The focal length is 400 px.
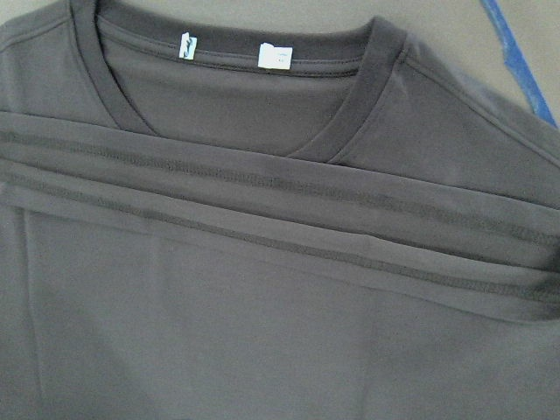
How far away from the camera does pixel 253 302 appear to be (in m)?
0.290

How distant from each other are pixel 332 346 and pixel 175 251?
131mm

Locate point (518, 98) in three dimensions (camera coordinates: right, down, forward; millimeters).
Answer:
(131, -61, 222)

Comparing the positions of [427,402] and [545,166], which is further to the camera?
[427,402]

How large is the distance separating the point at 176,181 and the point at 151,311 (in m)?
0.107

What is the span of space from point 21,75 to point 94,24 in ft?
0.220

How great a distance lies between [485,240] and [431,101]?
0.299ft

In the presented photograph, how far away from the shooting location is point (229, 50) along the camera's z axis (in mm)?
244

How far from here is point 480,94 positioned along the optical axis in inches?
8.86

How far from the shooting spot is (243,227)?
275 millimetres

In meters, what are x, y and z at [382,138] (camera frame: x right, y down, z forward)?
(0.061, -0.042, 0.242)

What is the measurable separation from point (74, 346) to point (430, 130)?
320mm

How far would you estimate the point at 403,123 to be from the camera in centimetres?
23.7

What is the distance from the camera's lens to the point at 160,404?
1.101 feet

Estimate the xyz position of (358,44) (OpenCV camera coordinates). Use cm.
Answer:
(4.4, -9.4, 23.0)

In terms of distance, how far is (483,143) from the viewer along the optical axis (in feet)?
0.761

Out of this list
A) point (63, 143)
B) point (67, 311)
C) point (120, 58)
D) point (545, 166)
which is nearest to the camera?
point (545, 166)

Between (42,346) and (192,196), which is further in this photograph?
(42,346)

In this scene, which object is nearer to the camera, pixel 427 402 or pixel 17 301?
pixel 427 402

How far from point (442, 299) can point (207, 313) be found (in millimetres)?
165

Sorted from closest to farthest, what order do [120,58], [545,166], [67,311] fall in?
[545,166], [120,58], [67,311]

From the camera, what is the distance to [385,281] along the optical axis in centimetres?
26.7

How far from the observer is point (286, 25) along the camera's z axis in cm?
23.5
